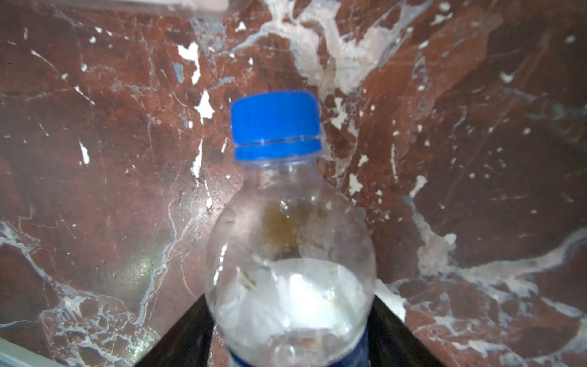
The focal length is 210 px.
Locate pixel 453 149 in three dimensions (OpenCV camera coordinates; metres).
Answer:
(0.073, -0.014, 0.089)

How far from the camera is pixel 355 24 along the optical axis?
0.085 meters

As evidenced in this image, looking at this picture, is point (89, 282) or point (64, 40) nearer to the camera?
point (64, 40)

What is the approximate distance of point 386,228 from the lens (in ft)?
0.334

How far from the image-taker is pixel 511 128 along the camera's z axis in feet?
0.276

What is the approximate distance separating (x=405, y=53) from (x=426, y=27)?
11 mm

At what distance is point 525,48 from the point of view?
0.078 metres

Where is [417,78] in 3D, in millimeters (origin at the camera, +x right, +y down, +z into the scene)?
(55, -41, 86)

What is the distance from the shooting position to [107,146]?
11.9 cm

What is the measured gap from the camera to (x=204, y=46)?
97 millimetres

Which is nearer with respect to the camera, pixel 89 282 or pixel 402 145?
pixel 402 145

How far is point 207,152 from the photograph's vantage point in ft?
0.358

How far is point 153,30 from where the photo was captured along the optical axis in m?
0.100

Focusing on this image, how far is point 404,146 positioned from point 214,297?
9.8cm

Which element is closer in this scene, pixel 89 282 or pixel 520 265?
pixel 520 265

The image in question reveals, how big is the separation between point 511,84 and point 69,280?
0.274 m

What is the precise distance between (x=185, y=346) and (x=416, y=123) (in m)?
0.118

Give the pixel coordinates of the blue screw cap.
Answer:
(276, 125)
